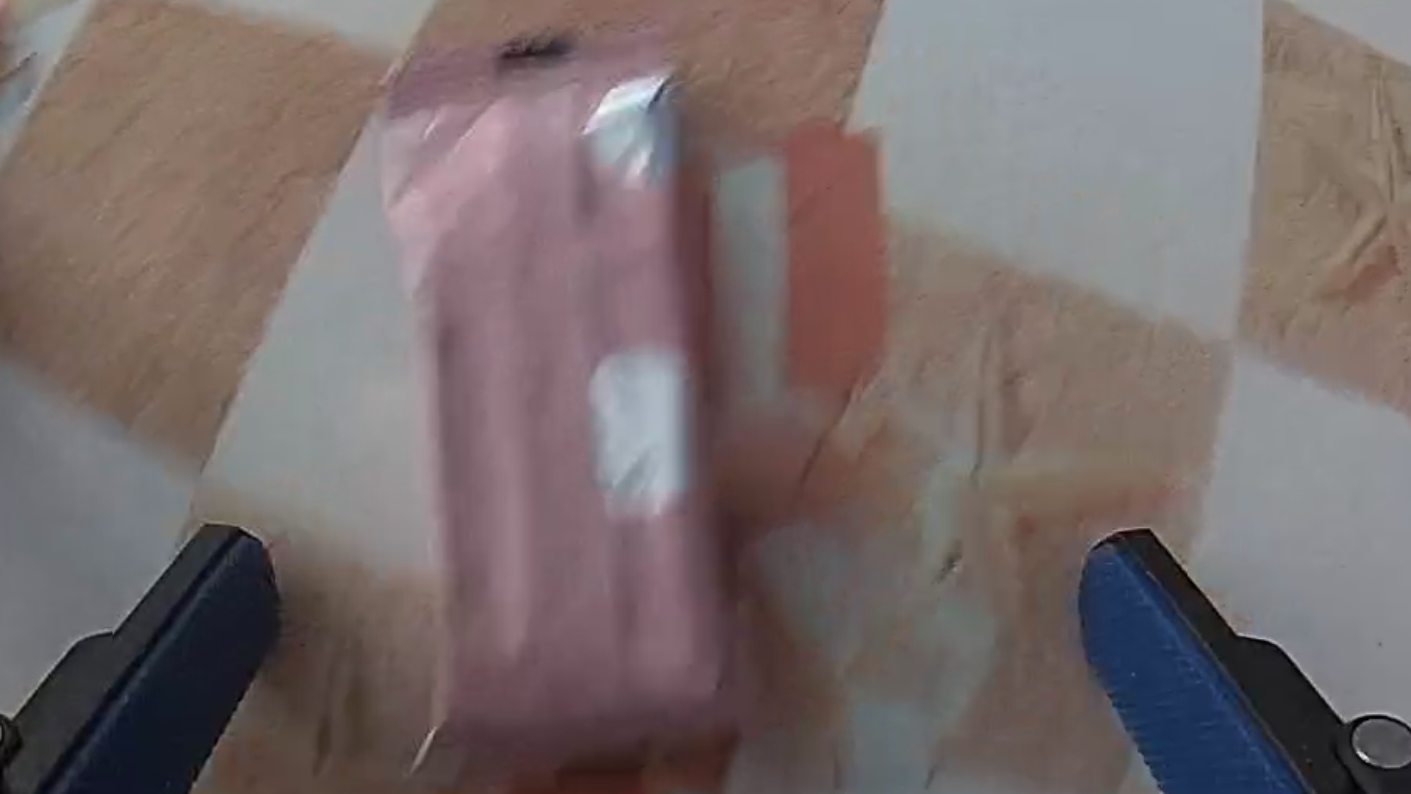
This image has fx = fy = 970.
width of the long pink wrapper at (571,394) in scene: 0.031 meters
